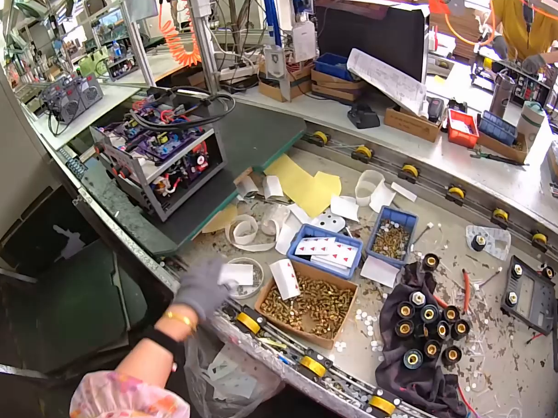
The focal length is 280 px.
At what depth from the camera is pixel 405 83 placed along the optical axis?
2.721 feet

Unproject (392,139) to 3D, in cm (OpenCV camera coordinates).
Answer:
(33.0, -20.7, 76.7)

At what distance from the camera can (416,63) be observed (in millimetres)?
774

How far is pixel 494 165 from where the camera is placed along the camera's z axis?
26.43 inches

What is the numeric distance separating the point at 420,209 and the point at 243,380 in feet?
1.987

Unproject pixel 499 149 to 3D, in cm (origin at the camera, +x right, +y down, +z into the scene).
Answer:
(69.8, -20.2, 68.4)

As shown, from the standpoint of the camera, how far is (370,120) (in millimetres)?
794

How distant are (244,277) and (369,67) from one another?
0.752 metres

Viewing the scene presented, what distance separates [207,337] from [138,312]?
20.65 inches

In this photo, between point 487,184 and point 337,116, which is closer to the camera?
point 487,184

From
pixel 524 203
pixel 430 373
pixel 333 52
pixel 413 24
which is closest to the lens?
pixel 430 373

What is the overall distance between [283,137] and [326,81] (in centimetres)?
27.0

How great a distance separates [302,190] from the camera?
77.0cm

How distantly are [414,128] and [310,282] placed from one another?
555 mm

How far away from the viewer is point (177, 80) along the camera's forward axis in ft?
8.476

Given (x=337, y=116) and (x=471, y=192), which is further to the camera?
(x=337, y=116)

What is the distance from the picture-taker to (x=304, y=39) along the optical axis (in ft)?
2.157

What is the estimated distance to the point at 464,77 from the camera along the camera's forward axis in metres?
1.152

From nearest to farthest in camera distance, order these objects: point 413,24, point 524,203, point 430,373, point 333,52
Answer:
1. point 430,373
2. point 524,203
3. point 413,24
4. point 333,52

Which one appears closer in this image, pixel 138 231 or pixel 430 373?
pixel 430 373

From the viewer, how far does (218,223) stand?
2.335ft

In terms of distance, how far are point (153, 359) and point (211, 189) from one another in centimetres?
46.8

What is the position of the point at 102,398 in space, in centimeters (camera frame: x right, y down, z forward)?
(-19.8, 20.5, 21.4)
